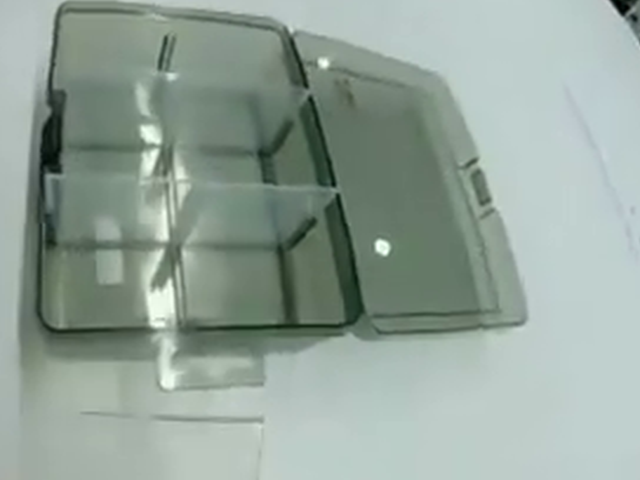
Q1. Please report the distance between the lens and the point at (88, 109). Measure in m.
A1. 0.199

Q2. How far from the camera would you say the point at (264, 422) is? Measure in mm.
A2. 198

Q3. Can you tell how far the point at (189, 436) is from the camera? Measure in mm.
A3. 181

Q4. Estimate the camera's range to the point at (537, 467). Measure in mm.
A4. 257

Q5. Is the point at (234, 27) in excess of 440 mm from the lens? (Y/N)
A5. N

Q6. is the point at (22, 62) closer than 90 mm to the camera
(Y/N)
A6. N

